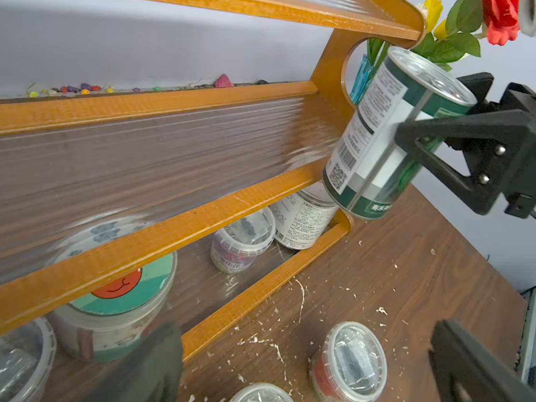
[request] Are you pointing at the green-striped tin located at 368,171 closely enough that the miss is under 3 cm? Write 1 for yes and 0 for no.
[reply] 0
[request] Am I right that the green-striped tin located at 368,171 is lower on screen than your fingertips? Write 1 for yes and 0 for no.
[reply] 0.
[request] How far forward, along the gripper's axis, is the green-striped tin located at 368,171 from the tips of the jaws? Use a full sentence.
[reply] The forward distance from the fingertips along the approach axis to the green-striped tin located at 368,171 is 15.1 cm.
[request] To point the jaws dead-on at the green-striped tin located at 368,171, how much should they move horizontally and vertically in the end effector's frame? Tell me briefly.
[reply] It's 5.3 cm to the right and 2.2 cm down.
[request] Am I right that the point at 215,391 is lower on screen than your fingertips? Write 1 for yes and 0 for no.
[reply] 1.
